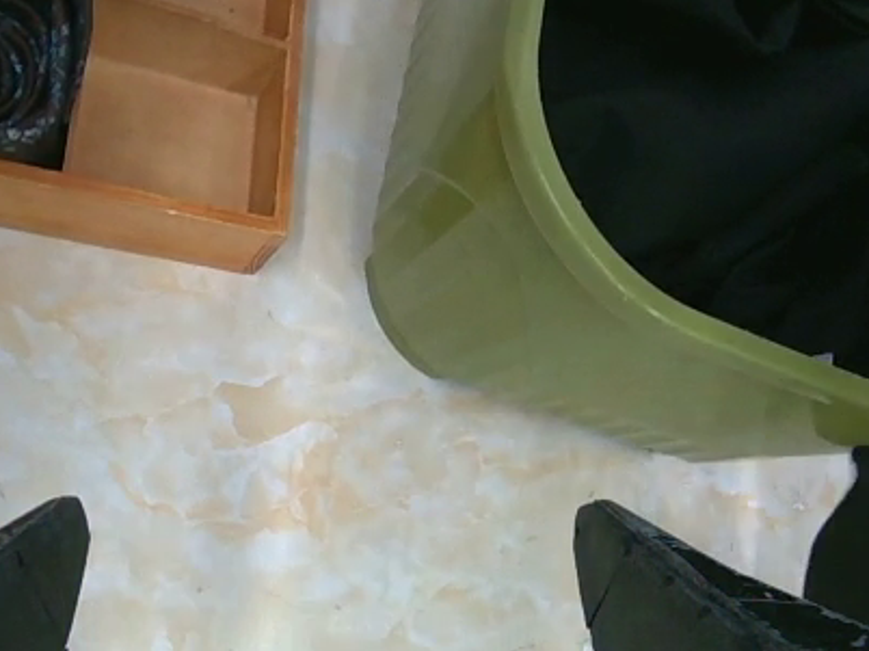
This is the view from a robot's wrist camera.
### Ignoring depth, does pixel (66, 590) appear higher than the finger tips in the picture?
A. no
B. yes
A.

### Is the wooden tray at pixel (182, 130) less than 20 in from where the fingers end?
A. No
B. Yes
B.

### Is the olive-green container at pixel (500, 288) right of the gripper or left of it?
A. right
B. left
A.

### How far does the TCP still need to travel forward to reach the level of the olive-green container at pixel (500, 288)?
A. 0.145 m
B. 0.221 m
A.

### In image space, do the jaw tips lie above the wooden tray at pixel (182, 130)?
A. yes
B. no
B.

